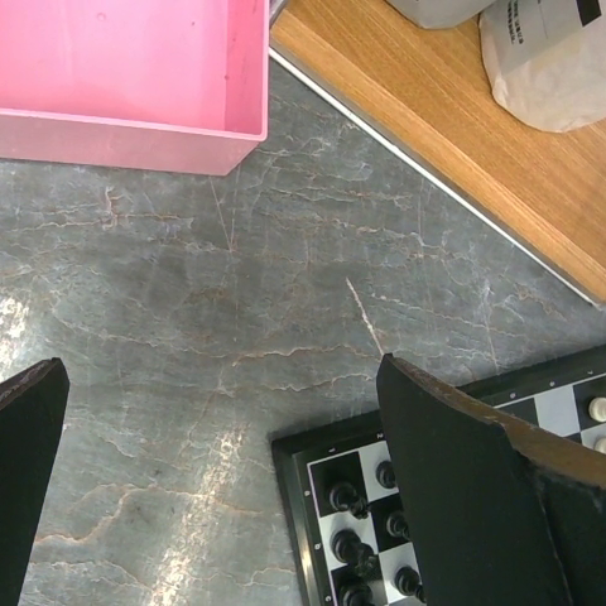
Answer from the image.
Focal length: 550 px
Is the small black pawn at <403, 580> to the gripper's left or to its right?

right

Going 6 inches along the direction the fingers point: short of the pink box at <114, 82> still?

Yep.

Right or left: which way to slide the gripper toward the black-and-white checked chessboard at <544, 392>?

right

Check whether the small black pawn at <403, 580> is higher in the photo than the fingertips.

Nope.

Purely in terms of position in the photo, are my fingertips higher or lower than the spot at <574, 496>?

Higher.

